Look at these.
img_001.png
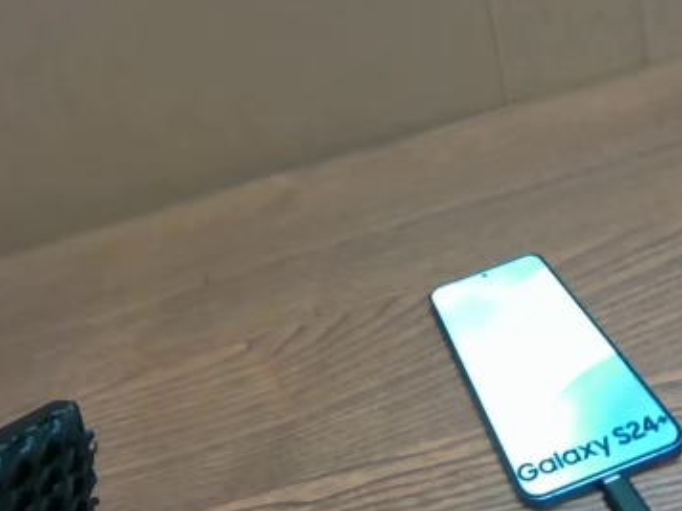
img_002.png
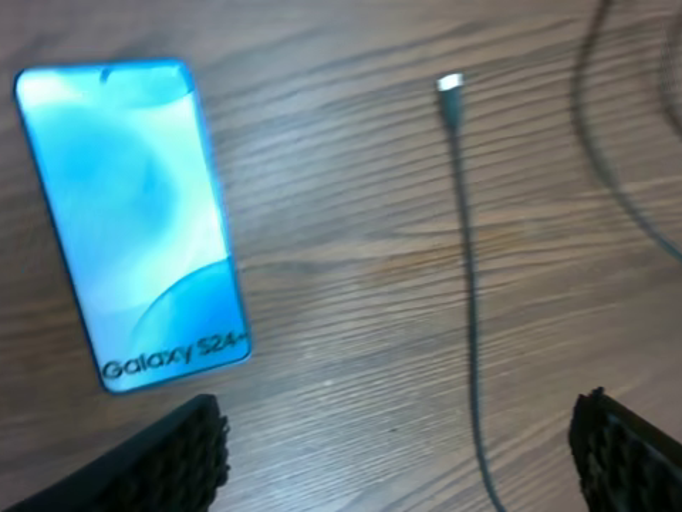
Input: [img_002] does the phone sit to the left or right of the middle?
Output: Left.
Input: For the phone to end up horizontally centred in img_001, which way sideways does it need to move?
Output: Left.
